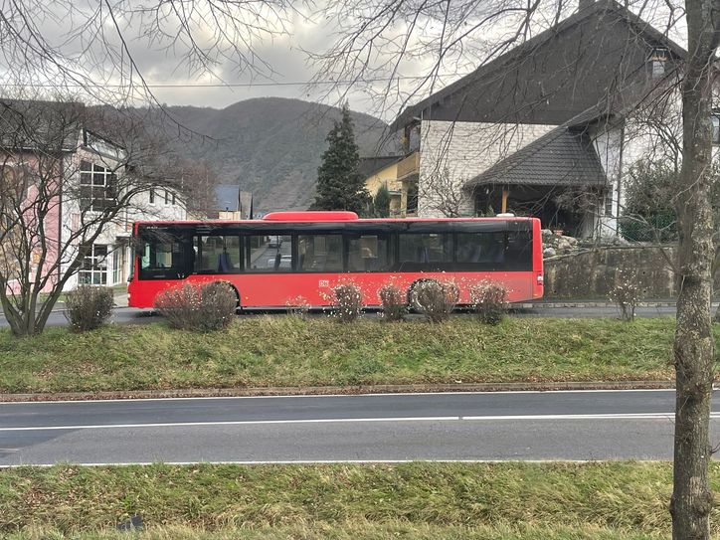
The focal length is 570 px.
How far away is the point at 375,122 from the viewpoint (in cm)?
370

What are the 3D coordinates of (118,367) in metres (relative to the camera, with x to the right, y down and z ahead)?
(-5.22, 2.11, 12.28)

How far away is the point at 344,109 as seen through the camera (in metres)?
3.61

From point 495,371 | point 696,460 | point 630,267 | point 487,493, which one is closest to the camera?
point 696,460

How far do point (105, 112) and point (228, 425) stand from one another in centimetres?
511

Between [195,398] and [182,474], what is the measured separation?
5.41 m

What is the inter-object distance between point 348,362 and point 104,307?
249 inches

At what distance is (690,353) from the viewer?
10.0 feet

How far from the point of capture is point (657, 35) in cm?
345

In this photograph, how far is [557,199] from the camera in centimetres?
552

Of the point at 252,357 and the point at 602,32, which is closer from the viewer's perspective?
the point at 602,32

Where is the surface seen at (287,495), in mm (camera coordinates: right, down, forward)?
(-668, 2091, 5250)

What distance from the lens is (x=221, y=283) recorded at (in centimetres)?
1563

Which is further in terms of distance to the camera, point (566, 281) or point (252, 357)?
point (566, 281)

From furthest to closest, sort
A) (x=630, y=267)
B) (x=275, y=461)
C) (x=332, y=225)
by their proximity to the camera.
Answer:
(x=630, y=267) > (x=332, y=225) > (x=275, y=461)

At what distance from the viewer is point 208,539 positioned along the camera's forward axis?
4.00m

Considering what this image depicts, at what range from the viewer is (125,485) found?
550 cm

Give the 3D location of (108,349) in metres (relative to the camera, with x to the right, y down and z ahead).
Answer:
(-5.69, 1.80, 12.84)

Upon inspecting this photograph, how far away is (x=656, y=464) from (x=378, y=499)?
289 centimetres

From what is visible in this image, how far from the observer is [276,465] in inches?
239

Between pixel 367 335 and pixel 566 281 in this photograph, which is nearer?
pixel 367 335

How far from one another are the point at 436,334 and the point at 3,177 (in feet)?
31.6

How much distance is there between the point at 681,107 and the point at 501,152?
1.28m
